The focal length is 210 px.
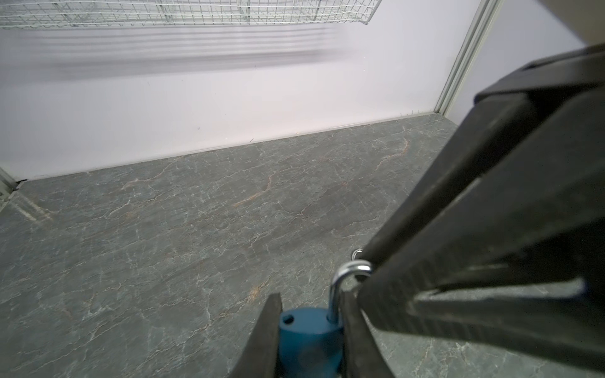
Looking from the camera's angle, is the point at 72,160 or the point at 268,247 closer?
the point at 268,247

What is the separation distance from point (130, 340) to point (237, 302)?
128 mm

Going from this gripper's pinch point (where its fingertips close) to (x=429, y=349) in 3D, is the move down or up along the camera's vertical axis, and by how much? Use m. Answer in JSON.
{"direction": "down", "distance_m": 0.140}

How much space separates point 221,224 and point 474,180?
383 mm

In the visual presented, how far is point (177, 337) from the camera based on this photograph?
0.266 meters

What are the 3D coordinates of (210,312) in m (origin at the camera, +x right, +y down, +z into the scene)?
(-0.129, 0.159, 0.287)

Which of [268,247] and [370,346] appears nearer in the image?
[370,346]

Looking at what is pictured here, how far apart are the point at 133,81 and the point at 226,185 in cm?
26.9

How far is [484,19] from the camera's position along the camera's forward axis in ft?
1.932

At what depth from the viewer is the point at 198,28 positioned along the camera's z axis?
0.424 meters

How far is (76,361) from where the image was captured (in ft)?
0.814

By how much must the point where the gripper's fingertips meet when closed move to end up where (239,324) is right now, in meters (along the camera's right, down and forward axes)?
(-0.087, 0.118, 0.184)

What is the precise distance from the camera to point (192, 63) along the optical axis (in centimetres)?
44.9

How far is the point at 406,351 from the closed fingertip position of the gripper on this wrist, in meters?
0.253

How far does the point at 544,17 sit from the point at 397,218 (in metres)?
0.764

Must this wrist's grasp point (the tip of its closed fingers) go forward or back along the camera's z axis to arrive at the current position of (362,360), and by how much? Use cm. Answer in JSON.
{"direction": "back", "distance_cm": 3.7}

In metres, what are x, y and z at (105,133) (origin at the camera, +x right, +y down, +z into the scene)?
(-0.439, -0.108, 0.463)

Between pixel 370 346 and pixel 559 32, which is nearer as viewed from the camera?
pixel 370 346

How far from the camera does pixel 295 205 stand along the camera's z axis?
1.377 feet

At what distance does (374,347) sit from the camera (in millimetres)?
62

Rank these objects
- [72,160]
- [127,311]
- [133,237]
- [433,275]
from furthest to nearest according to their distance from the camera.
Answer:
[72,160] → [133,237] → [127,311] → [433,275]

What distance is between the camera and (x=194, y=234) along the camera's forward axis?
1.212 ft

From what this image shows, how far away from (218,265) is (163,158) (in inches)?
12.72

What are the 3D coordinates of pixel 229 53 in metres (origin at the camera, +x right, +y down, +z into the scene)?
(-0.168, -0.270, 0.463)

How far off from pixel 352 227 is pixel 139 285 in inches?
13.44

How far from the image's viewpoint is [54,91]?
39.9 cm

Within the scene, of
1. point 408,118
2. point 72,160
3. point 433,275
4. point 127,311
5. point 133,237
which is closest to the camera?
point 433,275
